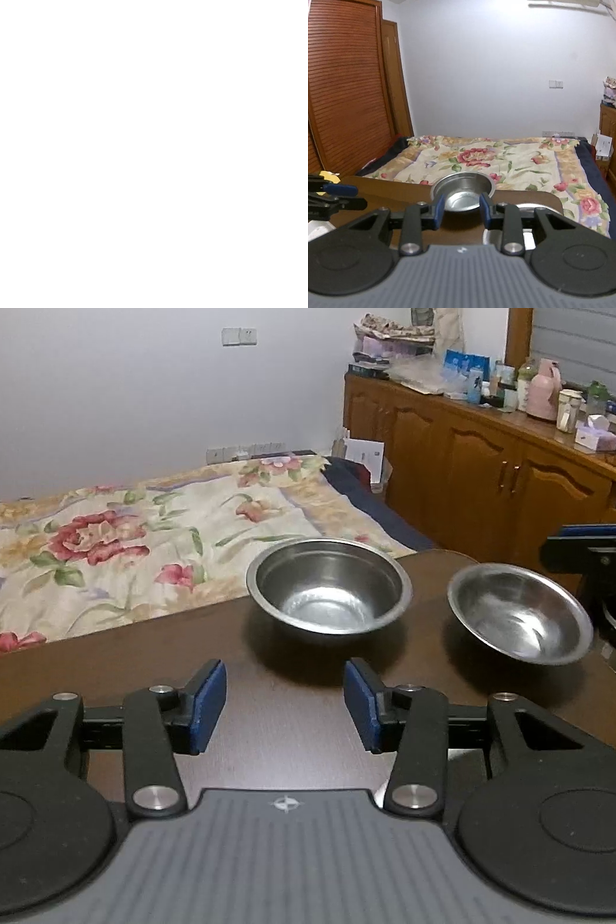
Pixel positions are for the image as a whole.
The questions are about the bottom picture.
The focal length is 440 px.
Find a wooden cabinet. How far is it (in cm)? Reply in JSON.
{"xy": [490, 467], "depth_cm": 143.7}
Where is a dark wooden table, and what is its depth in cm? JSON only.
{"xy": [61, 682], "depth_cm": 29.3}
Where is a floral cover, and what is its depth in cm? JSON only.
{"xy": [109, 549], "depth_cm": 99.5}
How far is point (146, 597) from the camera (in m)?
0.84
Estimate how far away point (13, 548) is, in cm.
97.1
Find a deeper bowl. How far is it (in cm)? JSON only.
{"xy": [329, 587], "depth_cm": 39.7}
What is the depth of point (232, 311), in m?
1.80
